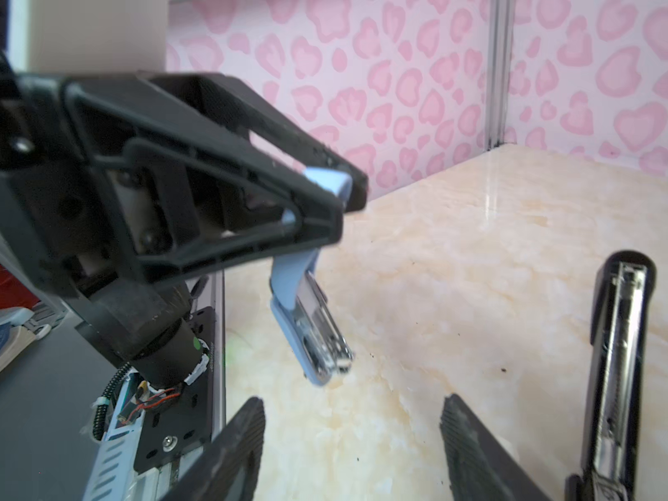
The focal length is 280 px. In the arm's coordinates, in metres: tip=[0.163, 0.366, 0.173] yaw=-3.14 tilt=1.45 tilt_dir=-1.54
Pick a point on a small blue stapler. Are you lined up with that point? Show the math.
Small blue stapler: pixel (307, 320)
Going straight down, the gripper lands: below the image
Gap right in the image ≈ -0.020 m
Gap up in the image ≈ 0.044 m
Image right, in the arm's axes = (cos(yaw), sin(yaw)) = (cos(-3.14), sin(-3.14)) = (-1.000, -0.002)
Image up, in the arm's axes = (-sin(yaw), cos(yaw)) = (0.002, -1.000)
Move = gap right × image right + gap up × image up = -0.020 × (-1.000, -0.002) + 0.044 × (0.002, -1.000) = (0.020, -0.044) m
Target = tip + move = (0.163, 0.366) + (0.020, -0.044) = (0.183, 0.322) m
Length of the move = √(0.020² + (-0.044)²) = 0.048 m
Lined up (within 0.02 m)? 0.048 ≥ 0.02, so no
